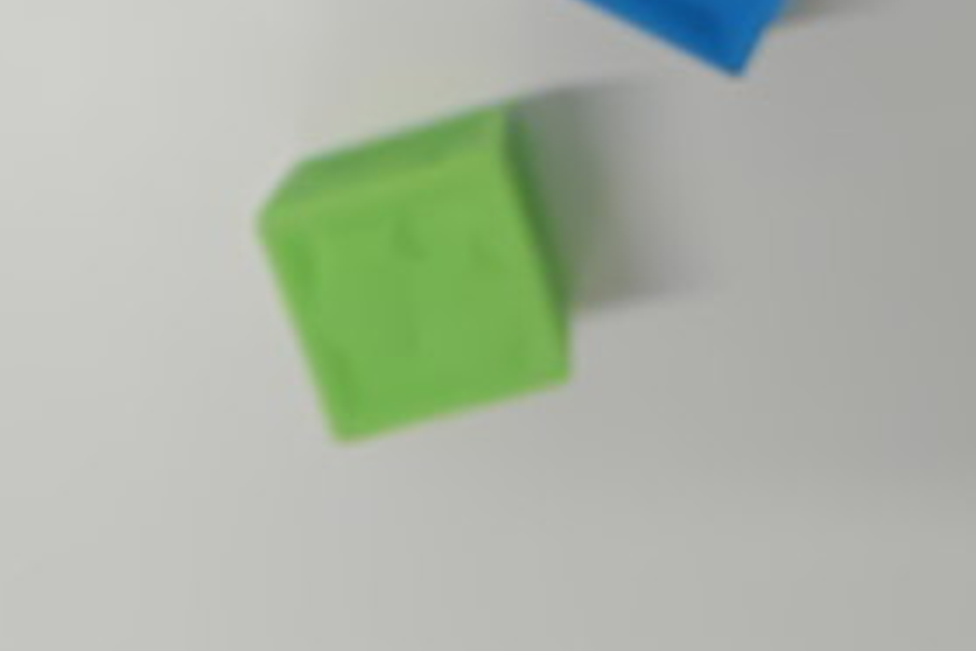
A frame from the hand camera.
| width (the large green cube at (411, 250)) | 6 cm |
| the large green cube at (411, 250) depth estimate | 38 cm |
